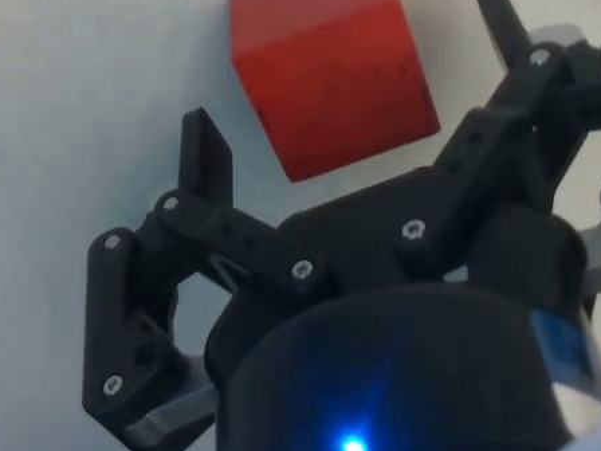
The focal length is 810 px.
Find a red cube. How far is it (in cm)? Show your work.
Position in the image: (325, 57)
Edge pixels: (245, 90), (410, 31)
Size in pixels = √((410 − 245)² + (90 − 31)²) = 175 px
True size ≈ 4.9 cm
Distance from the camera = focal length × true size ÷ size in pixels = 810 × 4.9 ÷ 175 = 22.7 cm
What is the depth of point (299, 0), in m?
0.245
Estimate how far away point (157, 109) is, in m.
0.296
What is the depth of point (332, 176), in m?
0.315
